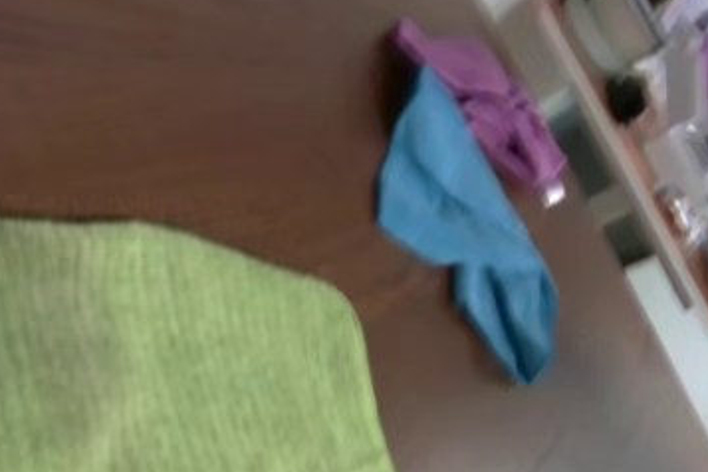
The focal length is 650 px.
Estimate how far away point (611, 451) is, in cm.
61.6
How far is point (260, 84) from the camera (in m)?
0.441
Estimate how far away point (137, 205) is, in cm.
32.5
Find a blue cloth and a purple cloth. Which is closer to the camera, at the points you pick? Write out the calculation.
Blue cloth: pixel (445, 211), depth ≈ 53.0 cm
Purple cloth: pixel (500, 112), depth ≈ 63.0 cm
Depths: 53.0 < 63.0
Closer to the camera: blue cloth
